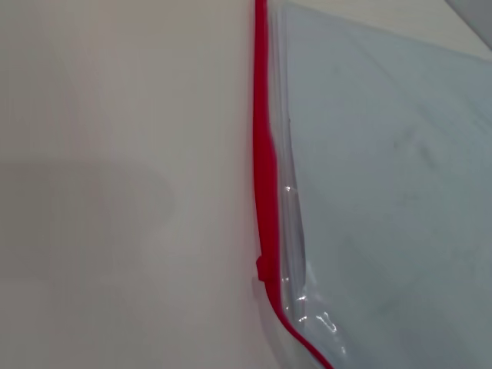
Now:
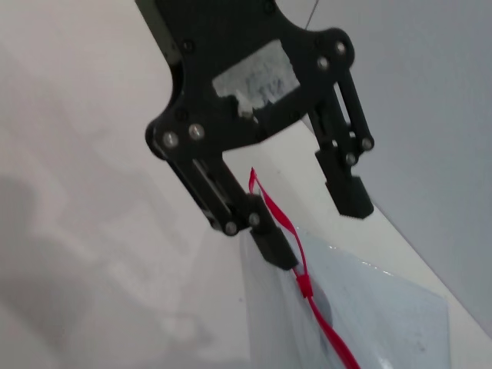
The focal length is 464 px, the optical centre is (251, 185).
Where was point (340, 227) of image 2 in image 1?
[409, 26]
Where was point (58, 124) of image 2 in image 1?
out of view
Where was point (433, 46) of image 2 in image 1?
out of view
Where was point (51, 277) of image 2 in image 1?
[48, 39]
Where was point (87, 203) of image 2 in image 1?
out of view
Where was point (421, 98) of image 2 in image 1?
out of view
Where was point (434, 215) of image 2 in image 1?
out of view
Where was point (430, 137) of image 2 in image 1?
out of view
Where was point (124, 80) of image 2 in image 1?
out of view
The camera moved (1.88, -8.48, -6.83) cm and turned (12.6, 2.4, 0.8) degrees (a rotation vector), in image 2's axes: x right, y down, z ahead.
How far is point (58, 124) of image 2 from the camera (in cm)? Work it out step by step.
Same point in image 1: out of view, so can't triangulate
Estimated depth ≈ 43.5 cm
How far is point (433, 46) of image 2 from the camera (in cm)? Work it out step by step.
Same point in image 1: out of view, so can't triangulate
Estimated depth ≈ 42.8 cm
